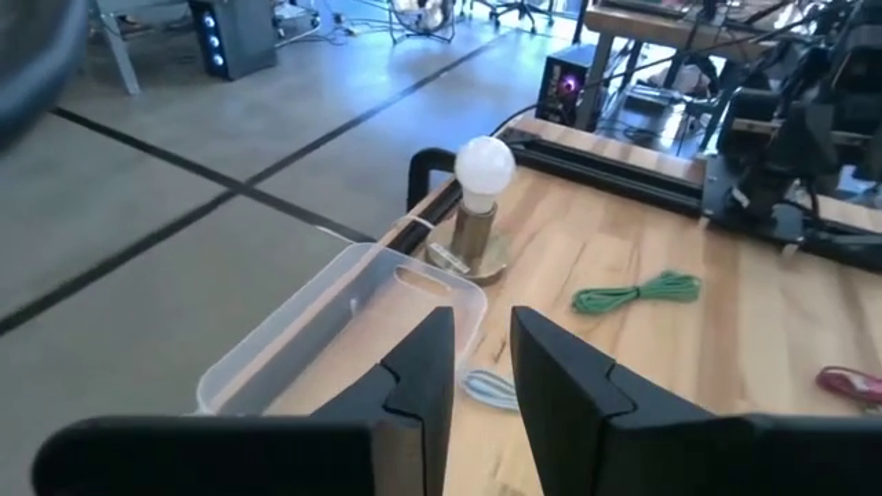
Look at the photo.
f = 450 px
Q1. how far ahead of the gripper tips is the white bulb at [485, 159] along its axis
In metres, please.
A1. Approximately 0.335 metres

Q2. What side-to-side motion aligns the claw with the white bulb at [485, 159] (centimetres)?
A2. 2.8 centimetres to the right

